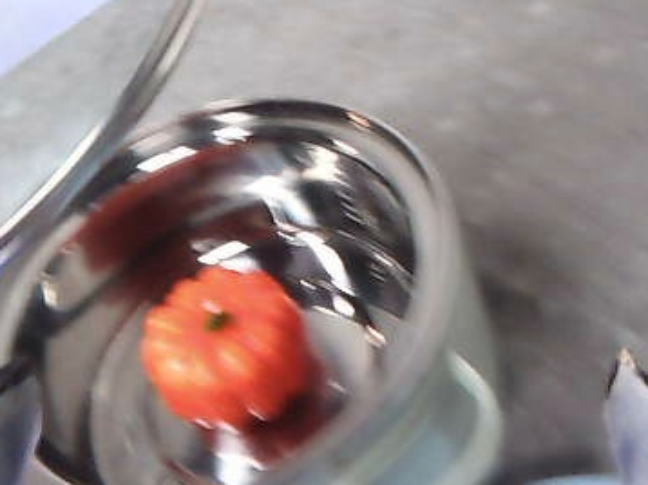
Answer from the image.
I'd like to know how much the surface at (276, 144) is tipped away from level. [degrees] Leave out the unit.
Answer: 73
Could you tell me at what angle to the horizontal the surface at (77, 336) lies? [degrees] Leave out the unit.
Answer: 88
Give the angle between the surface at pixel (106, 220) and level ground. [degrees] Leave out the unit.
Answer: 82
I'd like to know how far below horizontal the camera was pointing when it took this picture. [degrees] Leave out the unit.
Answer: 46
